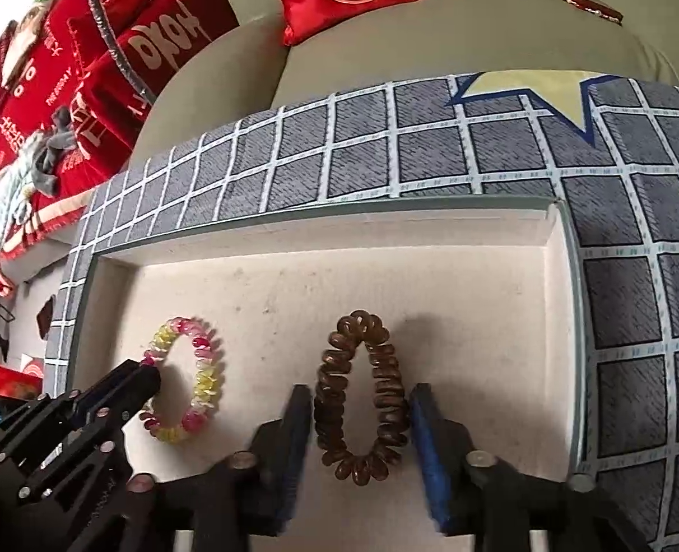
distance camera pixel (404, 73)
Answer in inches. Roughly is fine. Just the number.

13

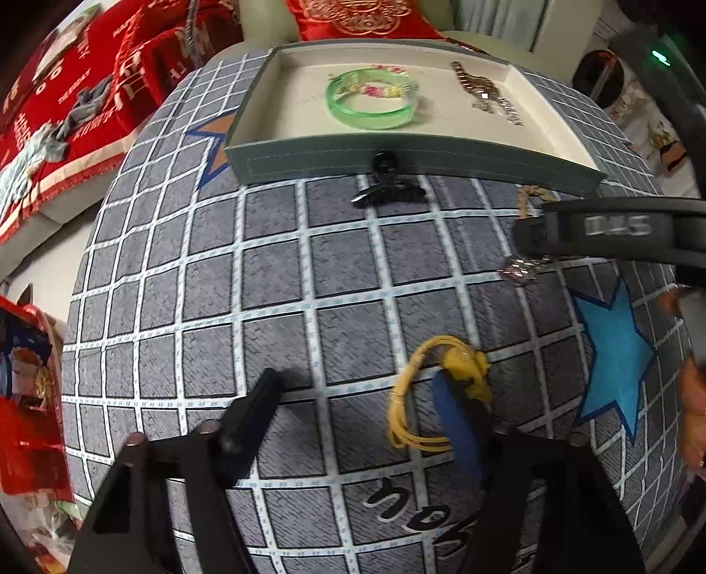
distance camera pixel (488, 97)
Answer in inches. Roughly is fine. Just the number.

8

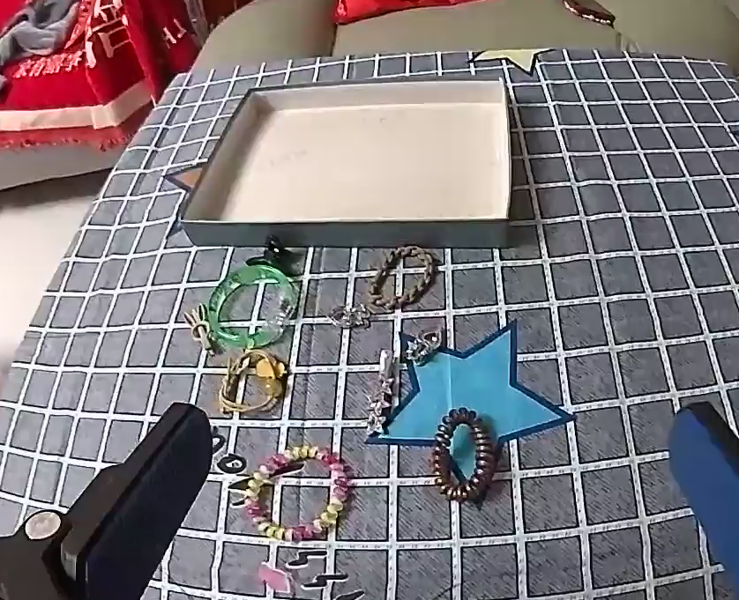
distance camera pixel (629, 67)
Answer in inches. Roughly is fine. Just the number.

22

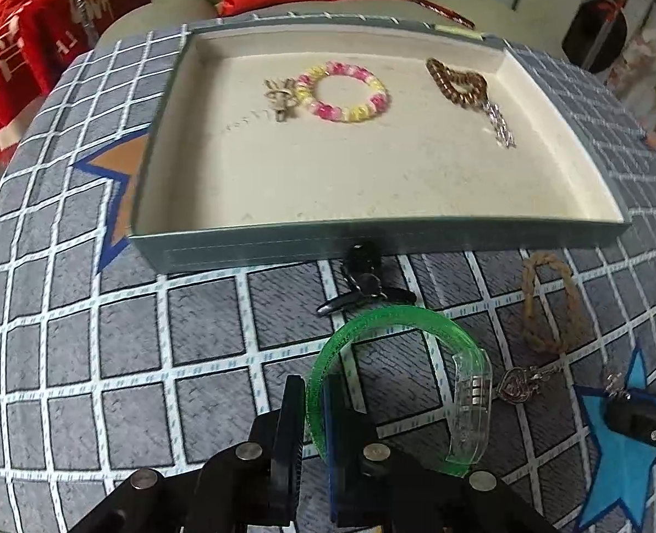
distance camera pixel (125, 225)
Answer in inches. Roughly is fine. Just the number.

6

